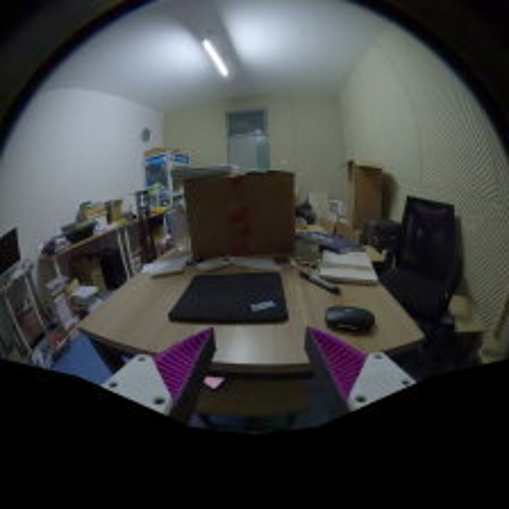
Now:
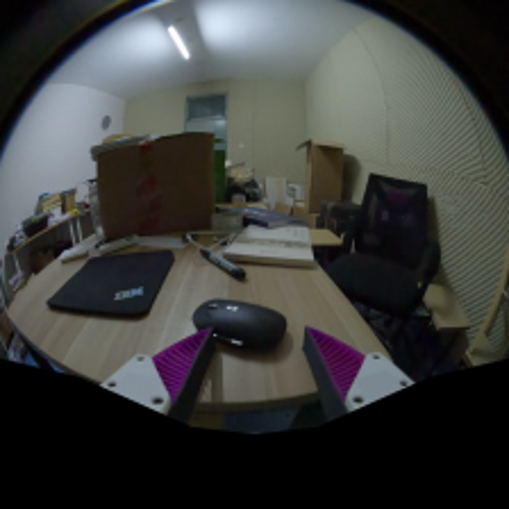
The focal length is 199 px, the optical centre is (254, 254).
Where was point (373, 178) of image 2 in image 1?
[410, 201]
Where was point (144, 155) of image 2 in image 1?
[235, 187]
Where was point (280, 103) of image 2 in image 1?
[317, 119]
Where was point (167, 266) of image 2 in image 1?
[279, 284]
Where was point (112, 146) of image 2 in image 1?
[197, 173]
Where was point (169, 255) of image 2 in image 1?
[276, 276]
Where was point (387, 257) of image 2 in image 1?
[421, 272]
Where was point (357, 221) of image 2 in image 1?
[398, 240]
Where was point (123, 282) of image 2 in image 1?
[251, 297]
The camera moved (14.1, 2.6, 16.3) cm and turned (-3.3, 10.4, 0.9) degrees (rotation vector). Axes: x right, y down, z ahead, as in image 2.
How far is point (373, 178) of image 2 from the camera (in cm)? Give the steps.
In image 1: (410, 201)
Lens distortion: too large to triangulate
Estimated depth ≈ 108.3 cm
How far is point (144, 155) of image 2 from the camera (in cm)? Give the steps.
In image 1: (235, 187)
Lens distortion: too large to triangulate
Estimated depth ≈ 47.6 cm
